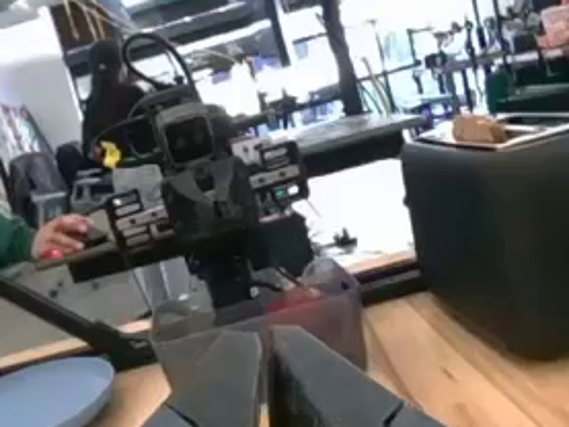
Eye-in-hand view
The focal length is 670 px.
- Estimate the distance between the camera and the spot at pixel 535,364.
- 56.3 centimetres.
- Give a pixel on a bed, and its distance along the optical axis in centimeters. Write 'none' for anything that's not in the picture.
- none
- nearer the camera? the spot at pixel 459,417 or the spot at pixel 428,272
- The spot at pixel 459,417.
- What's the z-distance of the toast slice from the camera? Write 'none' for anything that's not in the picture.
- 61.4 centimetres.
